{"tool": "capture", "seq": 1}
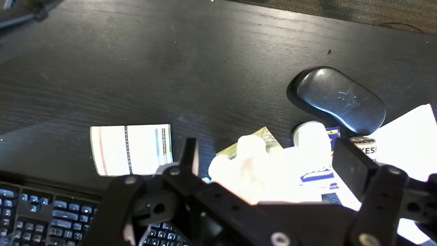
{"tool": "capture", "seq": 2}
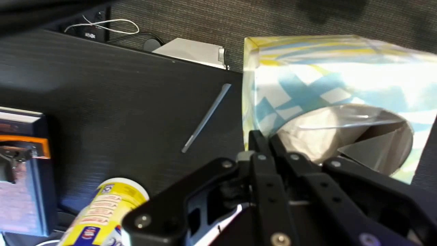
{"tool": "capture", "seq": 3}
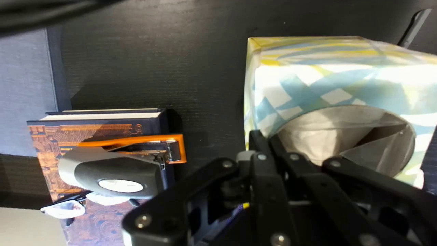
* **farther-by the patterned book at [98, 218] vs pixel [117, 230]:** 253 millimeters
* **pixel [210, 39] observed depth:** 297 millimeters
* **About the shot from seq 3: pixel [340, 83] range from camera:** 144 millimeters
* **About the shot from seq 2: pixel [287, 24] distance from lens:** 1043 millimeters
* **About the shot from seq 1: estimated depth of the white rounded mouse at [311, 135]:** 457 millimeters
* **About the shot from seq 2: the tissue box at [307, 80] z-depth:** 148 millimeters
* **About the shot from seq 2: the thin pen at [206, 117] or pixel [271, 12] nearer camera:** The thin pen at [206, 117]
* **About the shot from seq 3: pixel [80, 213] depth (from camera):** 322 millimeters
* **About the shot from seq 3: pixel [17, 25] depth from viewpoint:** 306 millimeters
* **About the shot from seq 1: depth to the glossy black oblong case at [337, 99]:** 425 millimeters
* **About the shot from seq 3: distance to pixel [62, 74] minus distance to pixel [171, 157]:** 50 millimeters
